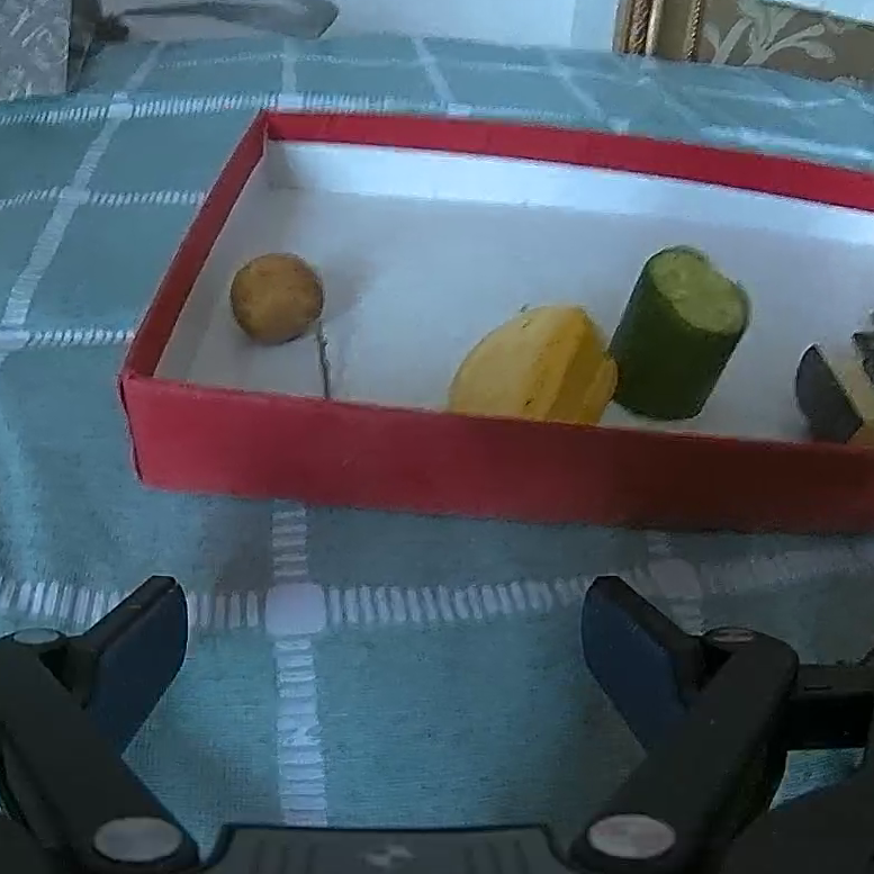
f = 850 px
If the red tray seen at <621, 475> were pushed a little toward the right edge of the frame, would it get farther from the centre?
Answer:
yes
Which side of centre, left or right, is the only one the small brown fruit seen at <278, 297> is present in?
Answer:
left
From the camera's view, which side of the cucumber chunk seen at <683, 334> should I push, left or right, to slide it away from the small brown fruit seen at <278, 297>?
Answer:
left
For a narrow frame that holds only half the photo, left or right, which half should go in so the cucumber chunk seen at <683, 334> is excluded?
Answer:
left
